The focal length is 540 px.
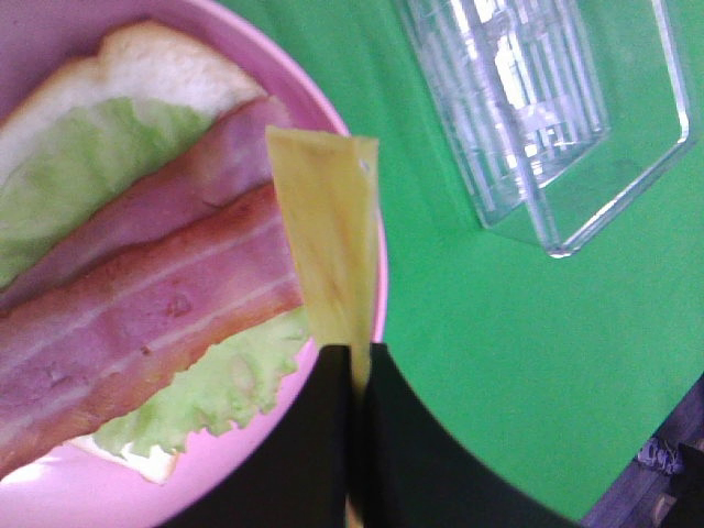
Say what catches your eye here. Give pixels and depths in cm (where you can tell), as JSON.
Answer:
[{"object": "cheese", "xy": [326, 243]}, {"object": "bacon", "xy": [142, 307], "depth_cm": 16.6}]

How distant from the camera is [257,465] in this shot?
73 millimetres

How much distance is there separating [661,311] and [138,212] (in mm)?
370

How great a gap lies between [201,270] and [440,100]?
150 millimetres

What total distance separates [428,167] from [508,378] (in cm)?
13.5

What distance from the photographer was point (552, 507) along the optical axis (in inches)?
13.70

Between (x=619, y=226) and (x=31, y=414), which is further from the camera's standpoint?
(x=619, y=226)

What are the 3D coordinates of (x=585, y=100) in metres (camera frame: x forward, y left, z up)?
(0.322, -0.139, 0.082)

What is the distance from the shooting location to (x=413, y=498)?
64 mm

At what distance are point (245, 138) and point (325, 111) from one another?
0.031 metres

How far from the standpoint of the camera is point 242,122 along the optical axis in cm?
18.3

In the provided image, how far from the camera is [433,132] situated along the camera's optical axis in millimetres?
266

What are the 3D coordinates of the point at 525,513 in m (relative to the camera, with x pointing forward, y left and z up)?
(0.061, -0.019, -0.030)

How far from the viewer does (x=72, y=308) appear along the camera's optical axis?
15.6 centimetres

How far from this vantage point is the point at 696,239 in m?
0.407

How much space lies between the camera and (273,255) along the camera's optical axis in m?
0.186

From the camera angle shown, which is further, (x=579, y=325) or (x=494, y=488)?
(x=579, y=325)

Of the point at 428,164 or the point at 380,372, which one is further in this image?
the point at 428,164
